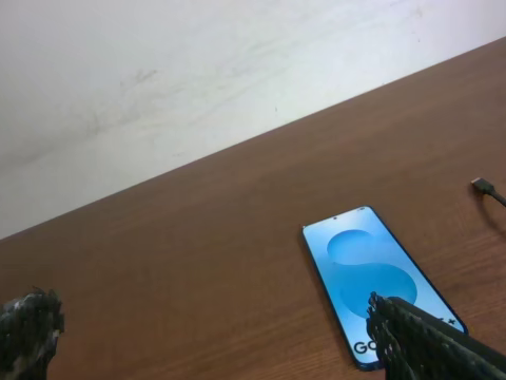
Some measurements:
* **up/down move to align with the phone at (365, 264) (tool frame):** 11.5 centimetres down.
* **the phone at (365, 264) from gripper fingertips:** 23.8 centimetres.
